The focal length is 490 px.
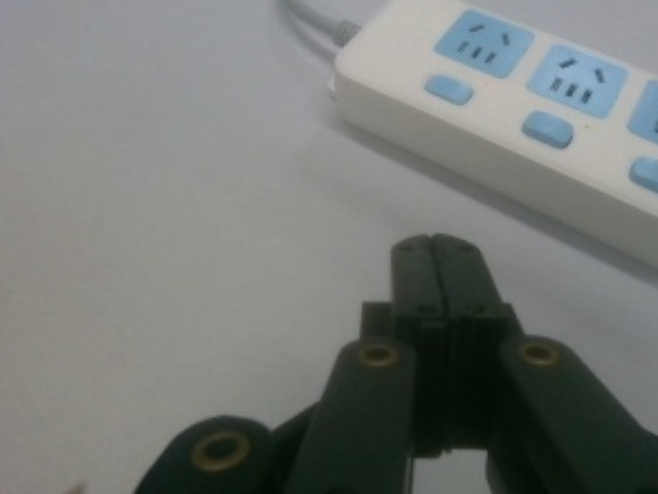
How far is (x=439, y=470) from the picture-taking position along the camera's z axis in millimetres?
151

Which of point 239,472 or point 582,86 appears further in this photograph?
point 582,86

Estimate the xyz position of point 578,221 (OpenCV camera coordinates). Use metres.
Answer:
(0.097, -0.010, 0.179)

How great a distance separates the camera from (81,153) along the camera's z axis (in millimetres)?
226

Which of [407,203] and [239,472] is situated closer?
[239,472]

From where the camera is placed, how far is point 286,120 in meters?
0.227

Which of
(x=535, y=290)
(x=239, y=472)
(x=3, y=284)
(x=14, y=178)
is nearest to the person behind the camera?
(x=239, y=472)

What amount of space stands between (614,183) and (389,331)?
0.126 metres

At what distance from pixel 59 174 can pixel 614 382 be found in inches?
9.24

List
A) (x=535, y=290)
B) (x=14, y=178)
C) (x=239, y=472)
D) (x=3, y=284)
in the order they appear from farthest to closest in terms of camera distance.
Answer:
(x=14, y=178), (x=3, y=284), (x=535, y=290), (x=239, y=472)

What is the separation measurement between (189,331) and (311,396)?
1.97 inches

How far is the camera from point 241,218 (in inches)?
7.98

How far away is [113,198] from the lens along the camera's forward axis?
8.37 inches

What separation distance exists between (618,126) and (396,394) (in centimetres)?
16.3

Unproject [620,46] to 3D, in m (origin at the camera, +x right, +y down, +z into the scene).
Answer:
(0.153, -0.106, 0.238)

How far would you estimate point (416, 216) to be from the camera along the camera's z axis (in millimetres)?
197

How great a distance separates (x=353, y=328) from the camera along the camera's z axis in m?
0.176

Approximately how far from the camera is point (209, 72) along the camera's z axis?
0.245 metres

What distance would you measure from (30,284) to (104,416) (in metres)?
0.062

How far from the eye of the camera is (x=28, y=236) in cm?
20.7

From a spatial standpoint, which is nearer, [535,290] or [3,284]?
[535,290]

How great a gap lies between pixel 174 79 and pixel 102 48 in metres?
0.047

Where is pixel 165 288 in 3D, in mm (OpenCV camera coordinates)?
(-60, 15, 190)
